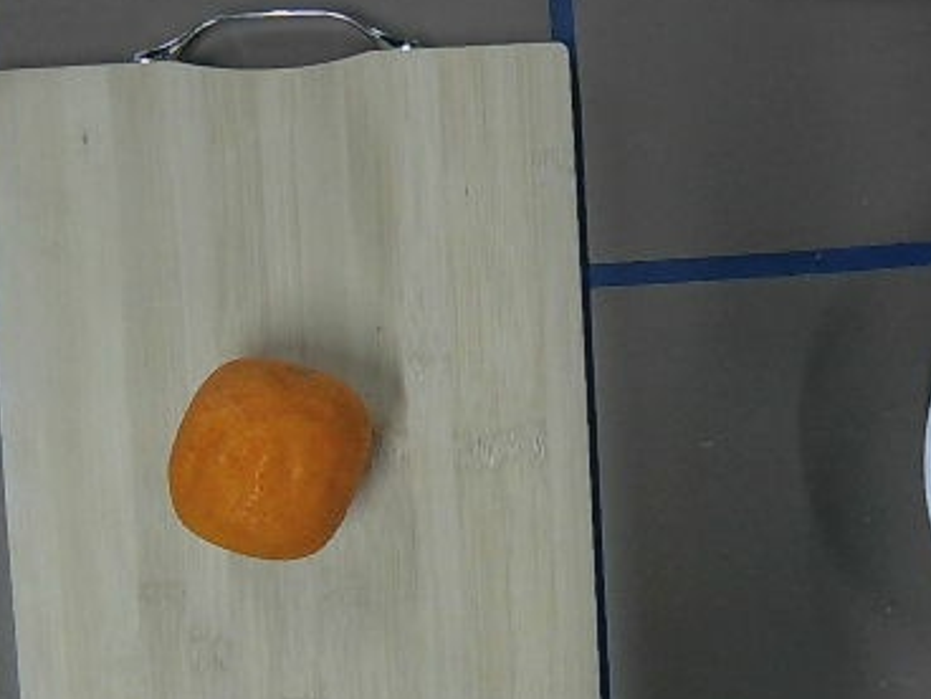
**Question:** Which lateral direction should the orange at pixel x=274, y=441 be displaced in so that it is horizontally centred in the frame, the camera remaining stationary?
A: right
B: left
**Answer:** A

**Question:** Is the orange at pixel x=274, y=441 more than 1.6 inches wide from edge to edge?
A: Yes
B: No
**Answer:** A

